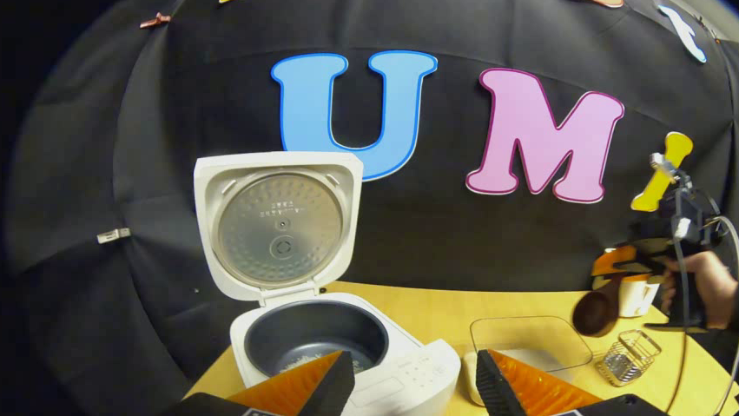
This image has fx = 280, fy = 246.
- Which has the larger distance to the camera, the spot at (535, 50) or the cooker located at (390, 385)? Return JSON.
- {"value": "spot at (535, 50)"}
- The spot at (432, 334) — depth (centimetres)? Return JSON.
- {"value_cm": 54.2}
- What distance separates the spot at (290, 353) from the camera (centimetres)? Return JSON.
- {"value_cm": 39.6}
- Estimate the true distance between the spot at (316, 46) and the cooker located at (390, 385). Use centimetres. Return JSON.
- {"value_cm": 64.5}
